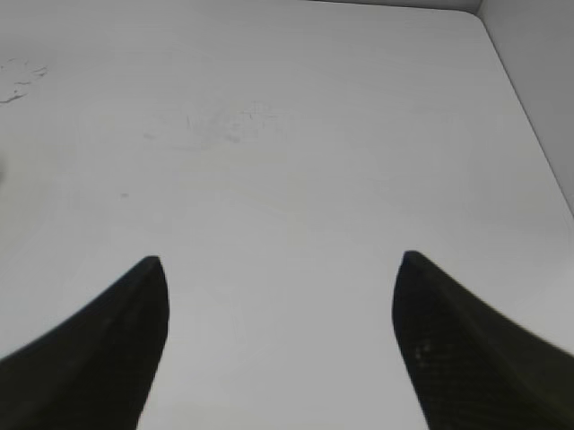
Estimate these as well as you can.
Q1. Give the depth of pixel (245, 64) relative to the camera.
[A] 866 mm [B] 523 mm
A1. B

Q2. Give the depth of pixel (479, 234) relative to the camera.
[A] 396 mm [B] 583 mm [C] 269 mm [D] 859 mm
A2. A

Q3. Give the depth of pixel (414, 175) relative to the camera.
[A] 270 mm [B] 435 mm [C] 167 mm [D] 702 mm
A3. B

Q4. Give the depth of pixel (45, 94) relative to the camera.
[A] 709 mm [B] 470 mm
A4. B

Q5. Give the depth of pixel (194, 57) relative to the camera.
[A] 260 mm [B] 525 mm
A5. B

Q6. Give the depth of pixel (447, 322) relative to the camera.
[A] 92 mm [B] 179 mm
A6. A

